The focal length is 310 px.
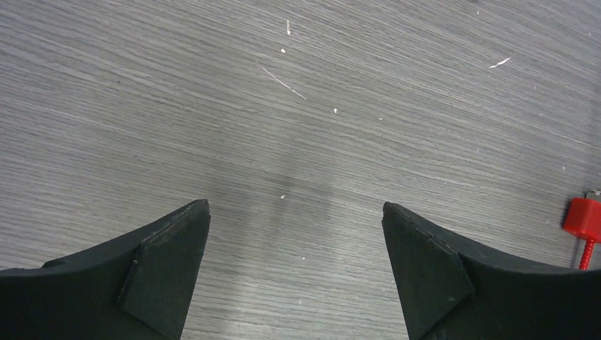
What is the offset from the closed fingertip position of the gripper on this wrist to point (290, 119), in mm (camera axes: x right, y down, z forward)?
(-4, -54, 66)

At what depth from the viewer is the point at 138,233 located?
0.102 m

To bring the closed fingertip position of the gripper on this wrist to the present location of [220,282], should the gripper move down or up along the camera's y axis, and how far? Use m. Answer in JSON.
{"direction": "down", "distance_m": 0.055}

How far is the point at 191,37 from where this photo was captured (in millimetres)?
200

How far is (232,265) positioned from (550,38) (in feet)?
1.111

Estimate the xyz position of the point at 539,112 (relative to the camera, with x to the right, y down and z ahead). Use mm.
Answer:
(215, -53, 272)

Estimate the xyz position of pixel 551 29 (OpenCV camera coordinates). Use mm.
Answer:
(231, -130, 279)

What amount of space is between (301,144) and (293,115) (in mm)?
21

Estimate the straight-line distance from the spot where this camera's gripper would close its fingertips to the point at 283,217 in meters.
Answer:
0.064

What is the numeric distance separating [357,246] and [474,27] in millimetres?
208

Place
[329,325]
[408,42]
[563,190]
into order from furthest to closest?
1. [563,190]
2. [408,42]
3. [329,325]

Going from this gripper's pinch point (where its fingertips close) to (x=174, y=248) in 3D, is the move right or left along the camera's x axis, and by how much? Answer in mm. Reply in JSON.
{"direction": "left", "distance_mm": 42}

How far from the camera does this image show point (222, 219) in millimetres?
201

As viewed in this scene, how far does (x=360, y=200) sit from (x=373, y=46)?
118 millimetres

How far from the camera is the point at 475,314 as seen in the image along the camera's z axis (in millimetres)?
72

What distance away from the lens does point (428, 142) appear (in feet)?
0.793

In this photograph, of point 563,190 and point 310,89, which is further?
point 563,190

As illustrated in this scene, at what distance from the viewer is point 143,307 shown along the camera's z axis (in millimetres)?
88

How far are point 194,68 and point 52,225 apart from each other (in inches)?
5.00

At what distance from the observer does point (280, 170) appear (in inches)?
8.34

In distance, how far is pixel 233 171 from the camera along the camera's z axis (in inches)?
8.03

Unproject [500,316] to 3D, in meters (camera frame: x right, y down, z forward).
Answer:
(0.042, 0.030, 0.063)

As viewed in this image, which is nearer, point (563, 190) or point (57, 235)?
point (57, 235)

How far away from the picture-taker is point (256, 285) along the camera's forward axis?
20.5 centimetres

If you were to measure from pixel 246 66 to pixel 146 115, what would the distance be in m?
0.073

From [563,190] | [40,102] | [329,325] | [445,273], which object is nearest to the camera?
[445,273]
